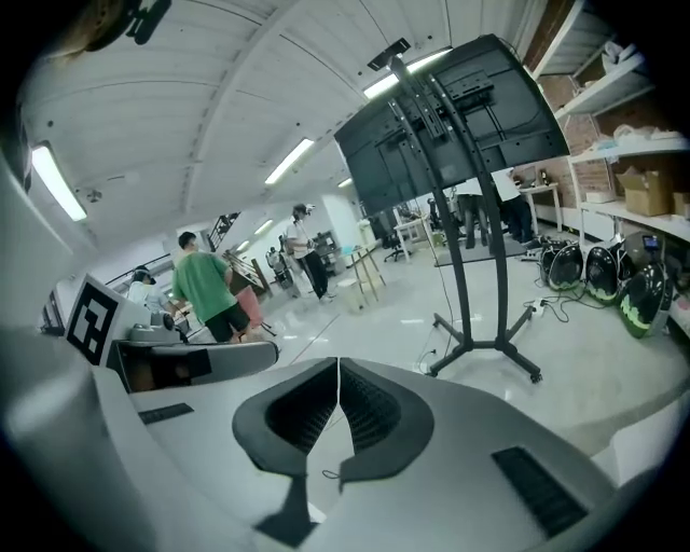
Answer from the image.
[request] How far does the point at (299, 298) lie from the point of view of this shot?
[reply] 3.10 meters
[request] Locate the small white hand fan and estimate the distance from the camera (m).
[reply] I can't find the small white hand fan in this picture.
